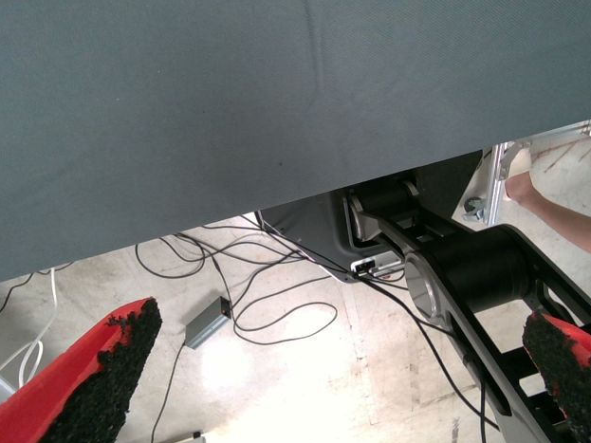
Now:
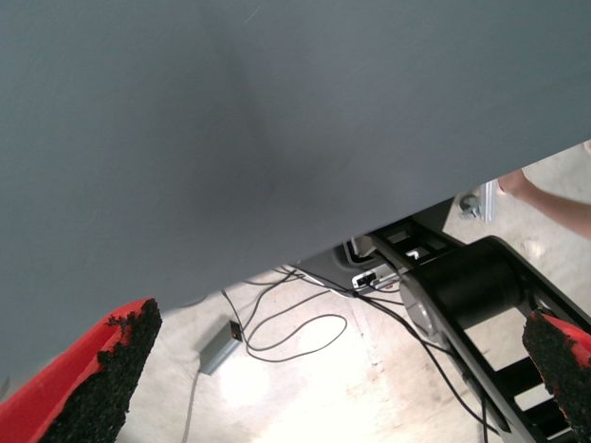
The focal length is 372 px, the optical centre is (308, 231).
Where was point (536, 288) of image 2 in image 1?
[548, 278]
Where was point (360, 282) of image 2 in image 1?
[358, 268]
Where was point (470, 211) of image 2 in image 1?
[474, 213]
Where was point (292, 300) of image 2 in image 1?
[285, 283]
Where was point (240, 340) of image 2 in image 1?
[229, 317]
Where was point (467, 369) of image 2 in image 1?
[470, 351]
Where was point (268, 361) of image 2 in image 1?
[254, 343]
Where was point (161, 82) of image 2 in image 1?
out of view
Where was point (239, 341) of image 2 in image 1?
[227, 317]
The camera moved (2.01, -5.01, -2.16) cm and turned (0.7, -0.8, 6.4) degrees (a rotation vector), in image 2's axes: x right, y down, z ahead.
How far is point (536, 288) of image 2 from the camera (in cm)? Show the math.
Same point in image 1: (548, 278)
Lens distortion: small
Without the rotation = (548, 278) rotated by (-0.7, 0.8, -6.4) degrees = (560, 255)
Parallax in y = 255 − 288 = -33 px
Pixels from centre = 255 − 231 = 24 px
Depth = (focal length × move down − pixels from centre × move ahead) / parallax = (372 × (-5.01) − 24 × (-2.16)) / (-33) = (-1863.72 − (-51.84)) / (-33) = -1811.88 / (-33) = 54.9 cm
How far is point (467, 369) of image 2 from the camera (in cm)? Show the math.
Same point in image 1: (470, 351)
Lens distortion: small
Without the rotation = (470, 351) rotated by (-0.7, 0.8, -6.4) degrees = (490, 337)
Parallax in y = 337 − 369 = -32 px
Pixels from centre = 337 − 231 = 106 px
Depth = (focal length × move down − pixels from centre × move ahead) / parallax = (372 × (-5.01) − 106 × (-2.16)) / (-32) = (-1863.72 − (-228.96)) / (-32) = -1634.76 / (-32) = 51.1 cm
